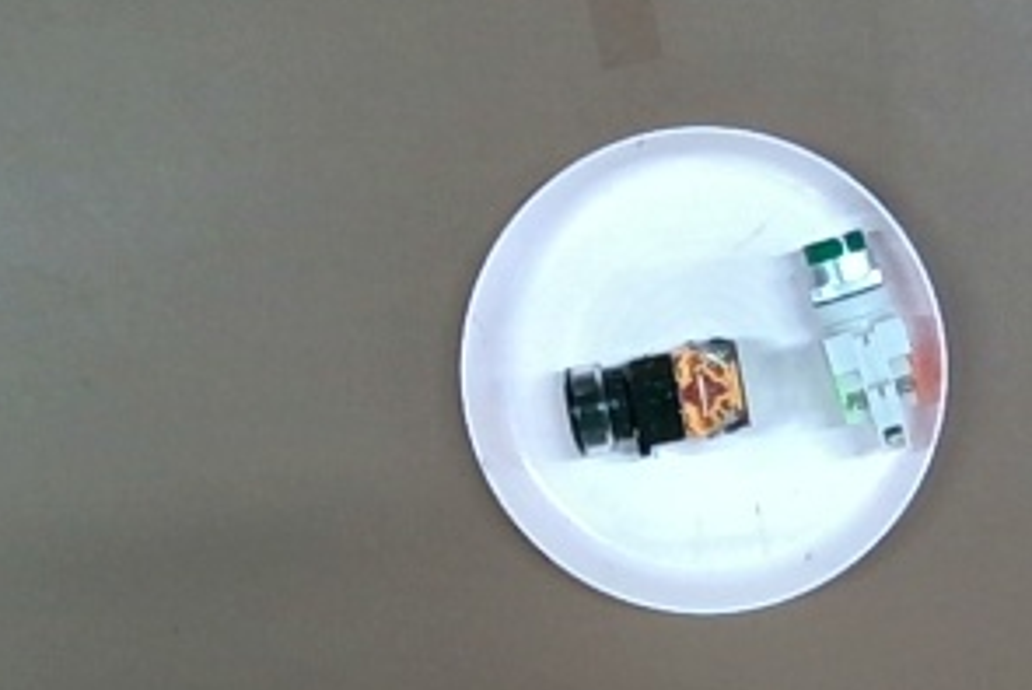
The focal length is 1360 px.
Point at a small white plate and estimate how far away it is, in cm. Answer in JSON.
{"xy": [641, 236], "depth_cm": 52.0}
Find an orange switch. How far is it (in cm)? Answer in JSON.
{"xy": [659, 397], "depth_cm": 50.7}
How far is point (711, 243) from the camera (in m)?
0.521
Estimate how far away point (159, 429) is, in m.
0.535
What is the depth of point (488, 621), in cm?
54.9
